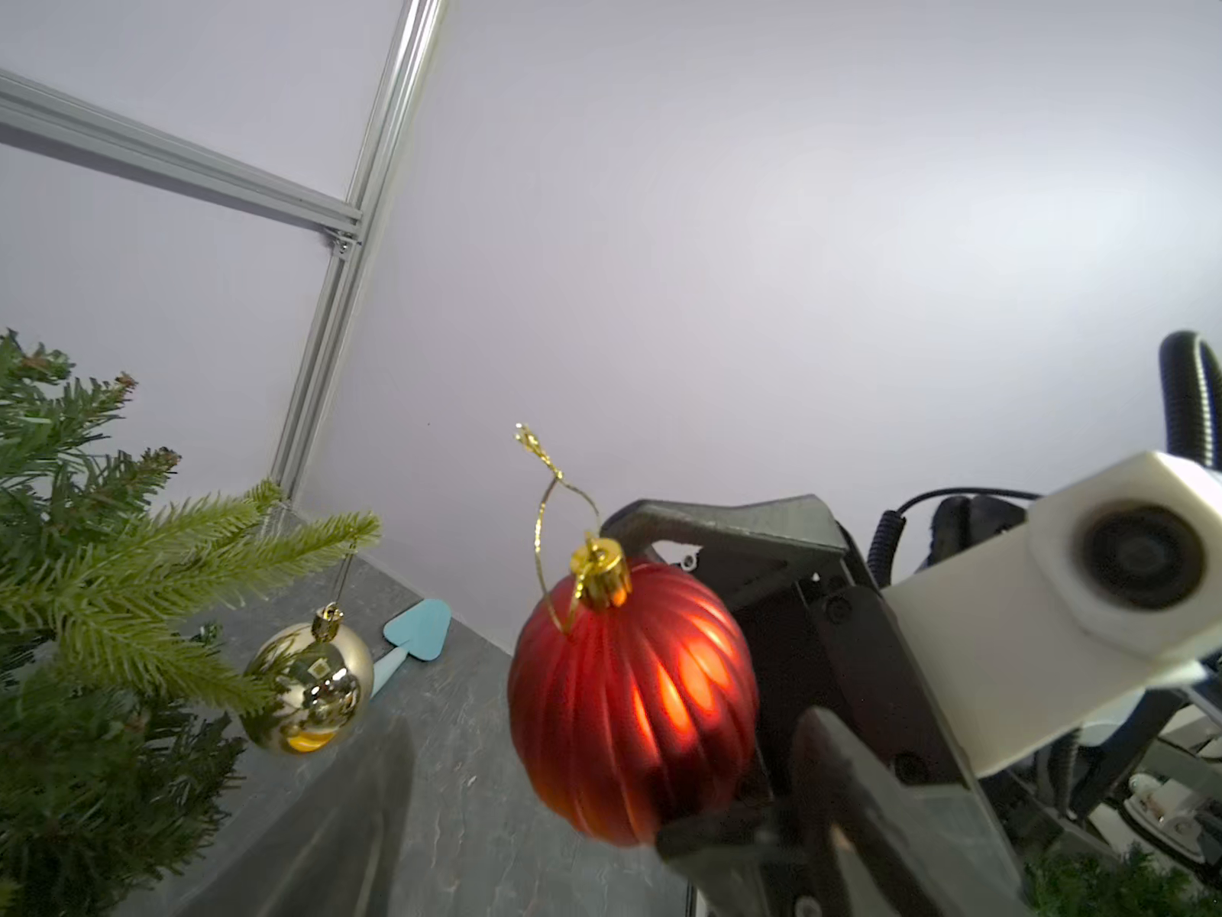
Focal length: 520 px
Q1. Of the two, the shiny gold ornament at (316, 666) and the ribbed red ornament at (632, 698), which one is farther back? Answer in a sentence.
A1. For the shiny gold ornament at (316, 666) versus the ribbed red ornament at (632, 698), the deeper object is the shiny gold ornament.

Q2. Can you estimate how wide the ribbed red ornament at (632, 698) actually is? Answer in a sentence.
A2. Side to side, the width of the ribbed red ornament at (632, 698) is about 4.7cm.

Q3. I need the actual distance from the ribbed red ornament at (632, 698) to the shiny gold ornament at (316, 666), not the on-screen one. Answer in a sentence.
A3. The ribbed red ornament at (632, 698) and the shiny gold ornament at (316, 666) sit about 21.4cm from each other.

